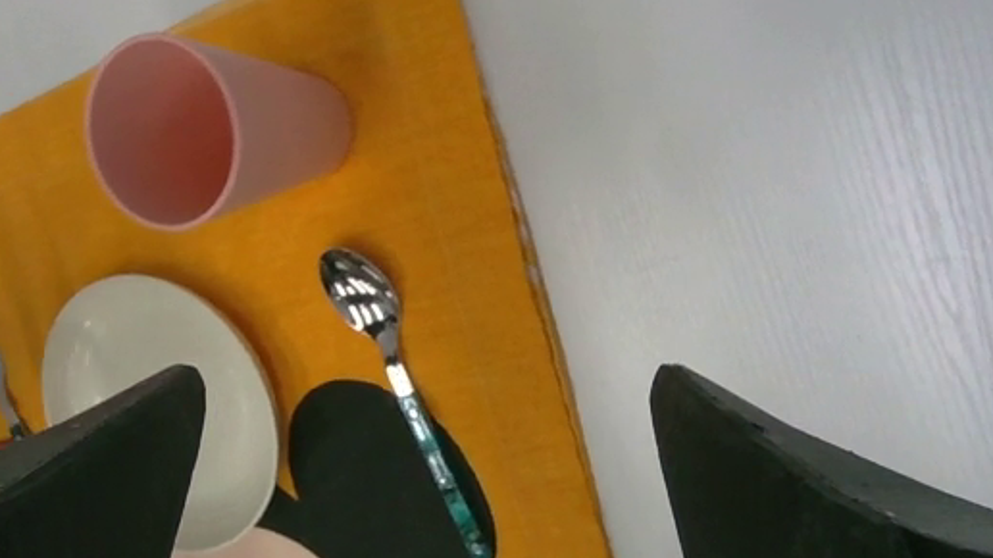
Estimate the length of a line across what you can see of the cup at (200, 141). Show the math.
Real span ≈ 11.6 cm
Edges: (88, 109), (317, 174)
Span in the image = √((317 − 88)² + (174 − 109)²) = 238 px
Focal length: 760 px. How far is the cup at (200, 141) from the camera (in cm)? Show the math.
Distance = focal length × real span / span in the image = 760 × 11.6 / 238 = 37.0 cm
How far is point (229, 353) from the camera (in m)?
0.497
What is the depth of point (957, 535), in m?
0.069
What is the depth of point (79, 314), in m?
0.527
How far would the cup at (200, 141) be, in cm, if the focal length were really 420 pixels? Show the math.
Distance = focal length × real span / span in the image = 420 × 11.6 / 238 = 20.5 cm
